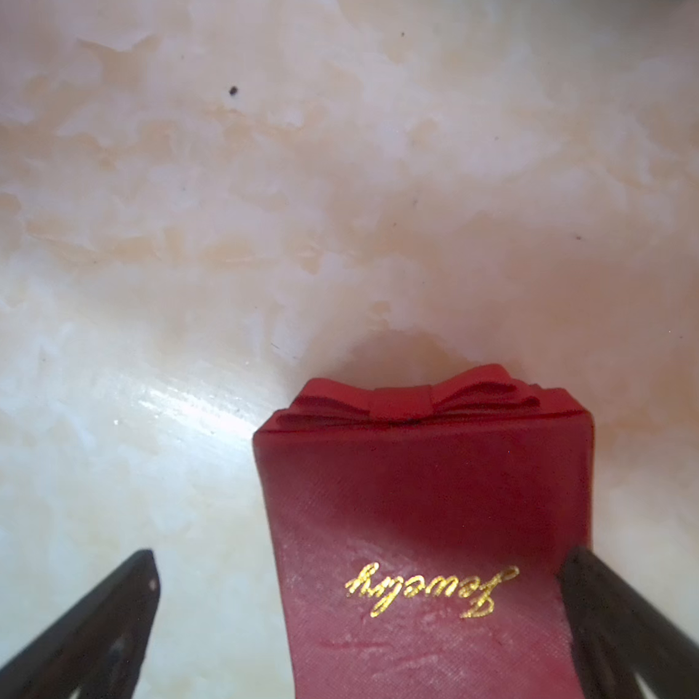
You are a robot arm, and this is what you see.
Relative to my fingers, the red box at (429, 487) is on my right.
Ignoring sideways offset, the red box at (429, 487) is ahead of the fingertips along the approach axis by 0.5 in.
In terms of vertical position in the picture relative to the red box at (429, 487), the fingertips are further down.
